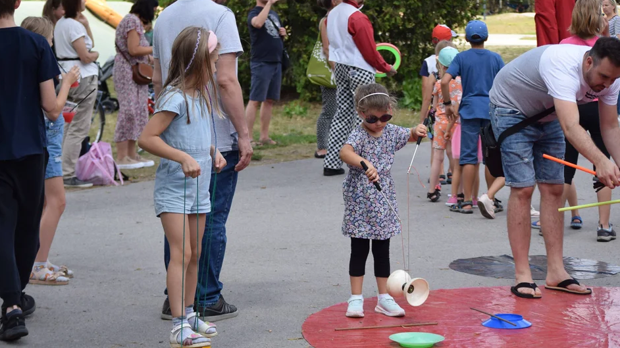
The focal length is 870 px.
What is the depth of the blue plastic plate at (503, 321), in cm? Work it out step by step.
Opposite edges: (482, 321), (532, 324)
True size ≈ 28.0 cm
Size in the image = sqrt((532 - 482)^2 + (324 - 321)^2) = 50 px
Depth = focal length * true size / size in the image = 870 * 28.0 / 50 = 487.2 cm
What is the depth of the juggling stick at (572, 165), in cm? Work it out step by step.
Opposite edges: (542, 155), (596, 174)
True size ≈ 31.8 cm
Size in the image = sqrt((596 - 542)^2 + (174 - 155)^2) = 57 px
Depth = focal length * true size / size in the image = 870 * 31.8 / 57 = 485.4 cm
